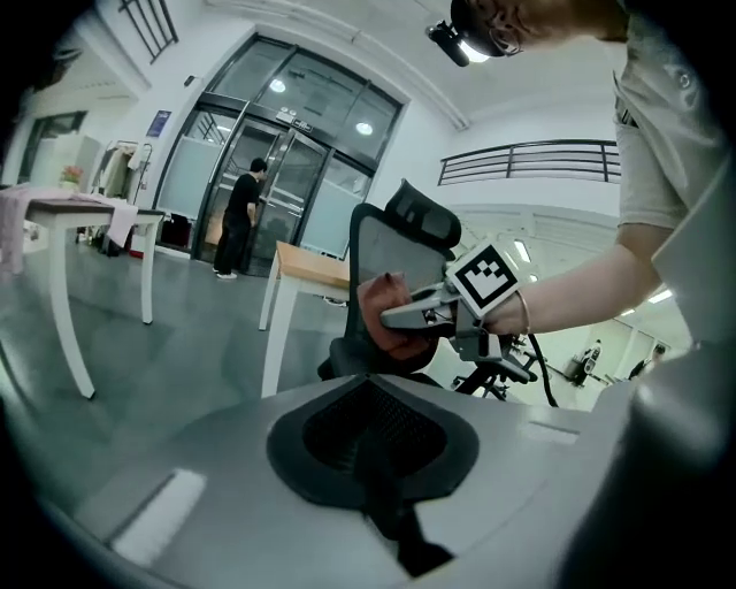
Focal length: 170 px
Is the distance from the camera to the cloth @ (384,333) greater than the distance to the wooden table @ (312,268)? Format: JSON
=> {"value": false}
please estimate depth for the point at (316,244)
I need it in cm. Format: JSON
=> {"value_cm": 300.6}
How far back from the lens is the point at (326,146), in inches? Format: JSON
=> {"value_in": 97.6}
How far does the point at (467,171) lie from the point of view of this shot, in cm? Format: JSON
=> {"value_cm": 277.9}
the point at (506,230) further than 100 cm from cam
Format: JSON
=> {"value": true}
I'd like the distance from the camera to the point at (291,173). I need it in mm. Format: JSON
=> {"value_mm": 2398}
